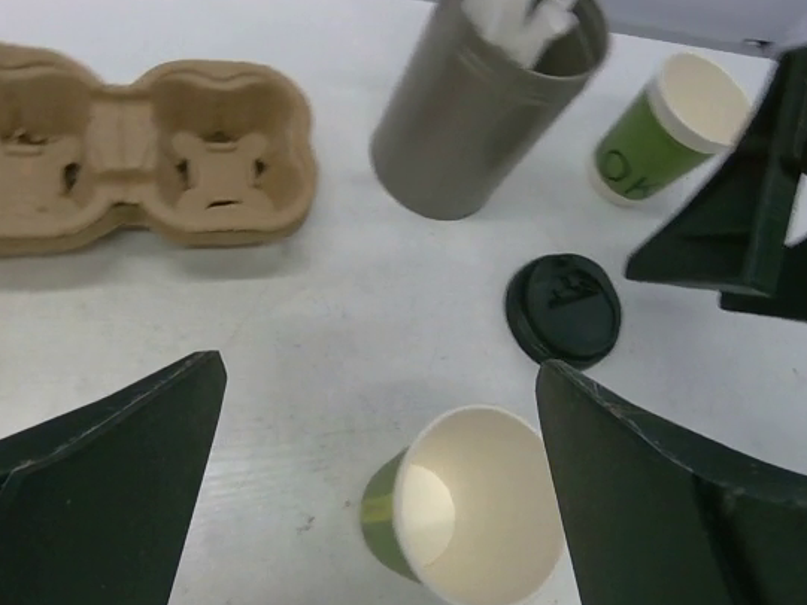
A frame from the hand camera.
Ranking the objects by how close they appear to the image's bottom edge, closest first, does the lidless green cup near (689, 113) rank above the black lid near (564, 310)?

no

Suppose the lens faces north horizontally: is the lidless green cup near (689, 113) more to the west or east of the image centre?

east

After turning this image a quarter turn counterclockwise, is the outer cup near (461, 511) below or above the lidless green cup near (689, 113)?

below

